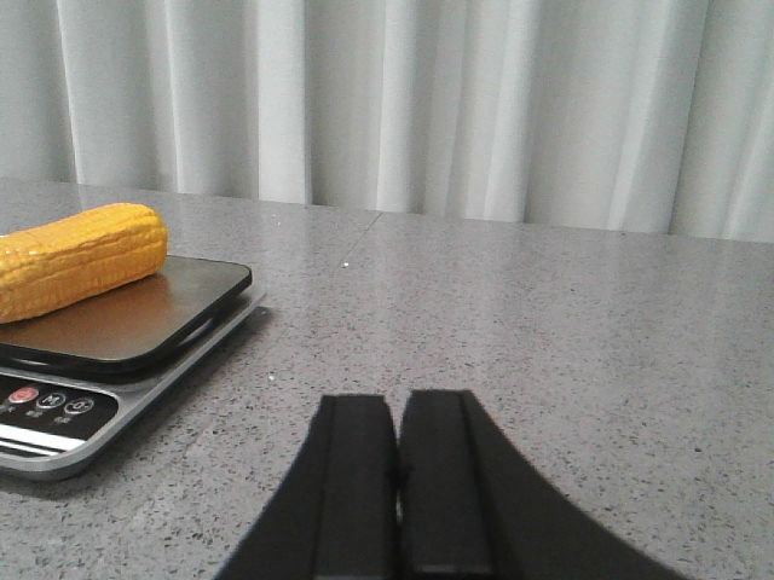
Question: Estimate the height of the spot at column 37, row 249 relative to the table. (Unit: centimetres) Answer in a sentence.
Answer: Relative to the table, the height of the spot at column 37, row 249 is 7.3 cm.

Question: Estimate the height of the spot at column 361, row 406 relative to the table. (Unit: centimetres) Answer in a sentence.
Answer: Relative to the table, the height of the spot at column 361, row 406 is 11.9 cm.

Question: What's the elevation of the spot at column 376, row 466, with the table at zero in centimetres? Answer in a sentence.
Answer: Measured up from the table, the spot at column 376, row 466 is at 12.1 cm.

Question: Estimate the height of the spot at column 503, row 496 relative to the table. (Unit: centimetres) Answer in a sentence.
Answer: Measured up from the table, the spot at column 503, row 496 is at 12.5 cm.

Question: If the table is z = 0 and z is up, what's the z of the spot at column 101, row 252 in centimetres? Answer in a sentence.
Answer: The spot at column 101, row 252 is 6.4 cm above the table.

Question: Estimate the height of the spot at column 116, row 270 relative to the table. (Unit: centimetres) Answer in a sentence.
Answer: Measured up from the table, the spot at column 116, row 270 is at 5.1 cm.

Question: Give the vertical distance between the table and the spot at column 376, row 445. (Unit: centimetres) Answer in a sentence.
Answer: Relative to the table, the height of the spot at column 376, row 445 is 12.1 cm.

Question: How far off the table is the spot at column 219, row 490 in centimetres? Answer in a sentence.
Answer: Measured up from the table, the spot at column 219, row 490 is at 0.0 cm.

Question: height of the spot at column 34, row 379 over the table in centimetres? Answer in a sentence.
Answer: The spot at column 34, row 379 is 2.2 cm above the table.

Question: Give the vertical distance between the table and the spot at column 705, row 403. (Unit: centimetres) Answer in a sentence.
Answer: Relative to the table, the height of the spot at column 705, row 403 is 0.0 cm.

